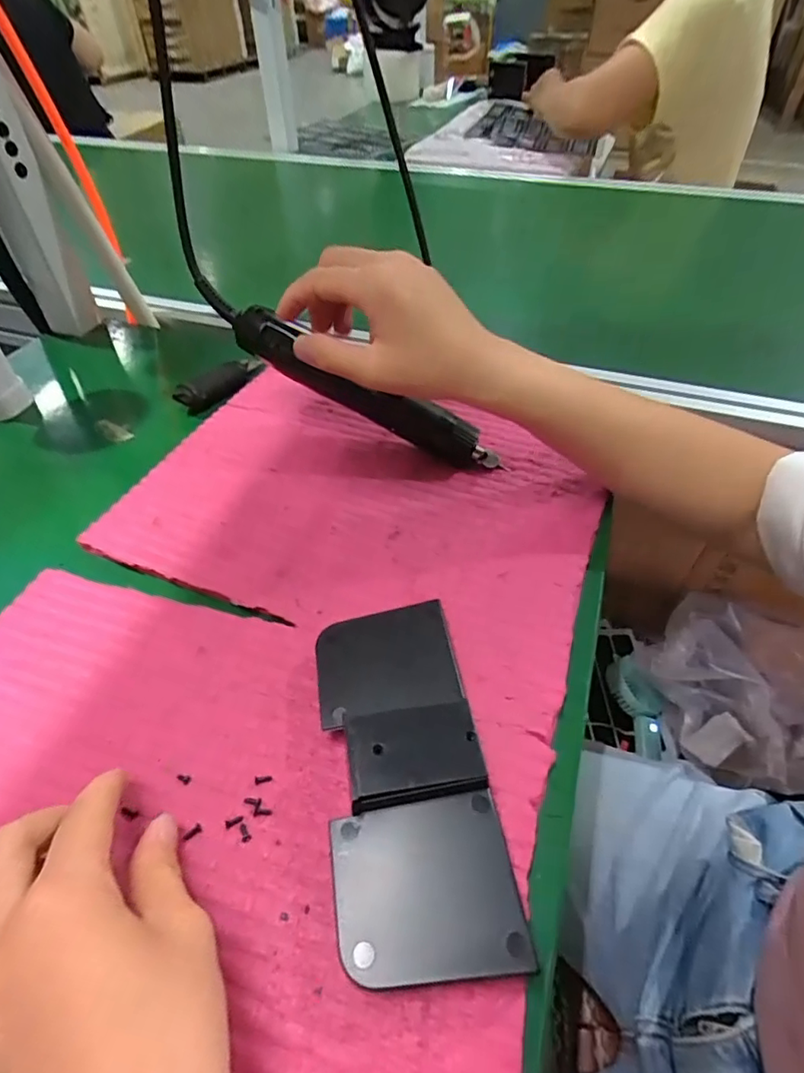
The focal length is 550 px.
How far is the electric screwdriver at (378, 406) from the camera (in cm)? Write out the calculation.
Opposite edges: (235, 319), (500, 467)
Actual size across the view ≈ 22.5 cm
Size in the image = sqrt((500 - 235)^2 + (467 - 319)^2) = 304 px
Depth = focal length * actual size / size in the image = 550 * 22.5 / 304 = 40.7 cm
